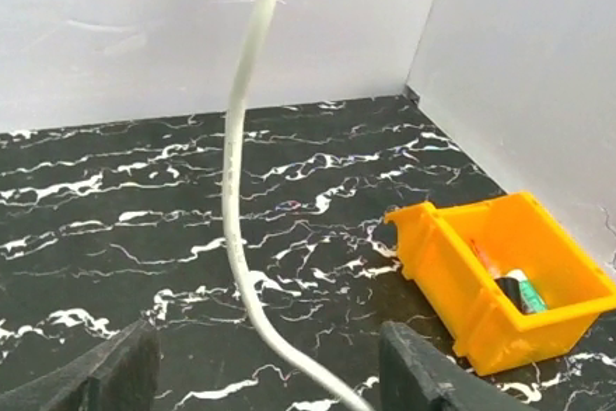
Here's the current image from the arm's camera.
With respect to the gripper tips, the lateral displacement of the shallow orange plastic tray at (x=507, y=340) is 169 mm to the right.
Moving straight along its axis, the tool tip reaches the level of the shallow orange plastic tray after 165 mm.
